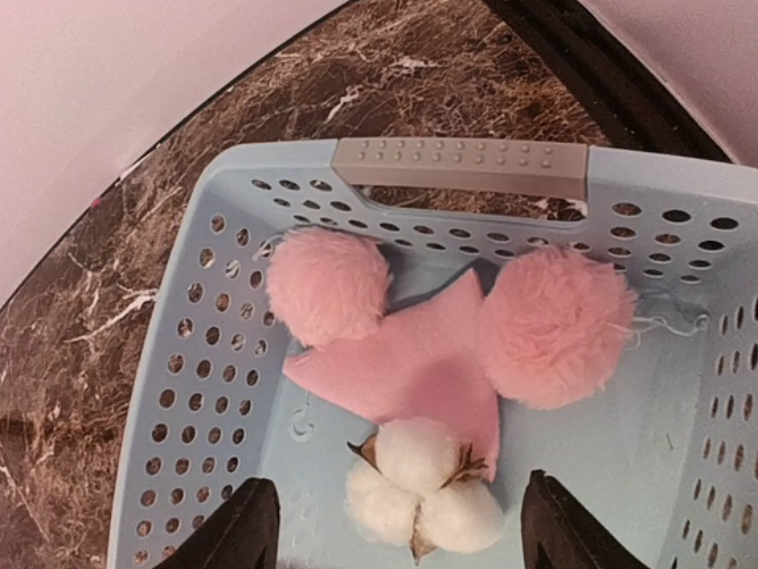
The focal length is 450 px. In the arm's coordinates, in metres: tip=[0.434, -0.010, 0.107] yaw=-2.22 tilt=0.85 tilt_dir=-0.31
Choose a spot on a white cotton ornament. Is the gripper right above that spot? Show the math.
White cotton ornament: pixel (417, 450)
Going straight down, the gripper lands at: (471, 469)
Offset right in the image ≈ -0.019 m
Offset up in the image ≈ 0.008 m
Image right, in the arm's axes = (cos(yaw), sin(yaw)) = (cos(-2.22), sin(-2.22)) = (-0.605, -0.797)
Image up, in the arm's axes = (-sin(yaw), cos(yaw)) = (0.797, -0.605)
Move = offset right × image right + offset up × image up = -0.019 × (-0.605, -0.797) + 0.008 × (0.797, -0.605) = (0.018, 0.010) m
Goal = tip + move = (0.434, -0.010) + (0.018, 0.010) = (0.452, 0.000) m
Distance to move = √(0.018² + 0.010²) = 0.021 m
Lined up (within 0.02 m)? 0.021 ≥ 0.02, so no
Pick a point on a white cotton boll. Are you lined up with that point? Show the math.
White cotton boll: pixel (381, 508)
Going straight down, the gripper lands at: (471, 469)
Offset right in the image ≈ -0.037 m
Offset up in the image ≈ -0.017 m
Image right, in the arm's axes = (cos(yaw), sin(yaw)) = (cos(-2.22), sin(-2.22)) = (-0.605, -0.797)
Image up, in the arm's axes = (-sin(yaw), cos(yaw)) = (0.797, -0.605)
Move = offset right × image right + offset up × image up = -0.037 × (-0.605, -0.797) + (-0.017) × (0.797, -0.605) = (0.009, 0.040) m
Goal = tip + move = (0.434, -0.010) + (0.009, 0.040) = (0.443, 0.030) m
Distance to move = √(0.009² + 0.040²) = 0.041 m
Lined up (within 0.02 m)? 0.041 ≥ 0.02, so no
